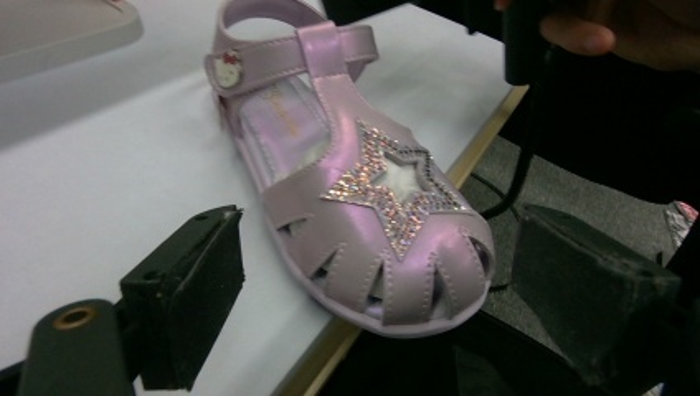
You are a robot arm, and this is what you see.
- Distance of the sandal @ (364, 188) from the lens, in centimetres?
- 12.3cm
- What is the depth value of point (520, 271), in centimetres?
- 9.0cm
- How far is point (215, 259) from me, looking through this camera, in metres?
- 0.077m
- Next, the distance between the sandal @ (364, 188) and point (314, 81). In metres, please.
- 0.046m
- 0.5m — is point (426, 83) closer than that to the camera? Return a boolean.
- true
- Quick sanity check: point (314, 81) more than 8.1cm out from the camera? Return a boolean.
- true
